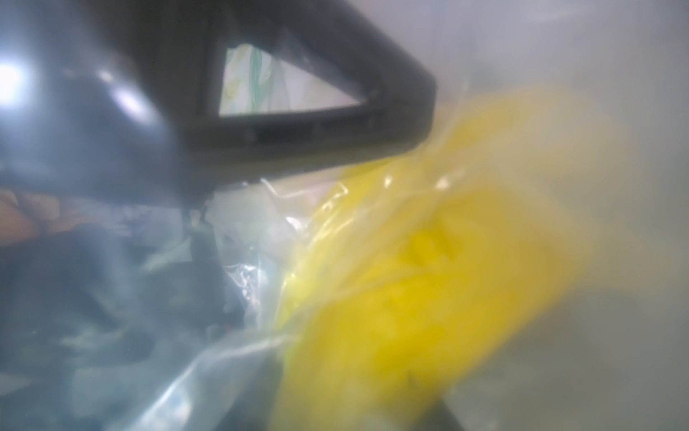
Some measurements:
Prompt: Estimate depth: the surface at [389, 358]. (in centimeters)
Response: 8.9 cm

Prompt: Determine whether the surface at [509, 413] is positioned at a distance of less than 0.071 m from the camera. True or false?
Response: false

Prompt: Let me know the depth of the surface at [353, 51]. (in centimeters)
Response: 6.4 cm

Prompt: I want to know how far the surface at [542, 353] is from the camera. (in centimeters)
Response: 9.7 cm

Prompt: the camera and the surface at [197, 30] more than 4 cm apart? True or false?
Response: true

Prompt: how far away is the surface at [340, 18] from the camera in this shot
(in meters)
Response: 0.060 m

